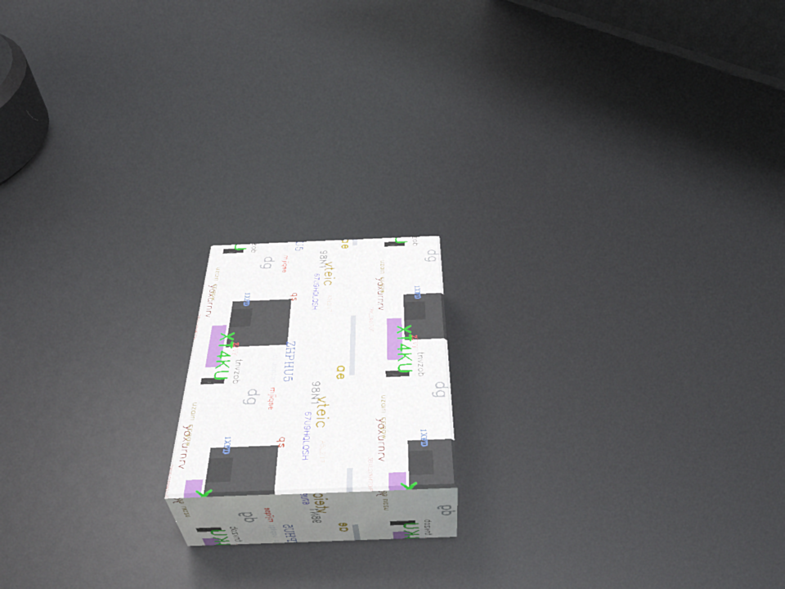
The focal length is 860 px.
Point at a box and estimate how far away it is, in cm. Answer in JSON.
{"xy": [317, 397], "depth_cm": 23.4}
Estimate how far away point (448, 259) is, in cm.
30.5
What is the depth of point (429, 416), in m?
0.228
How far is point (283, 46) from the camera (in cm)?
40.6
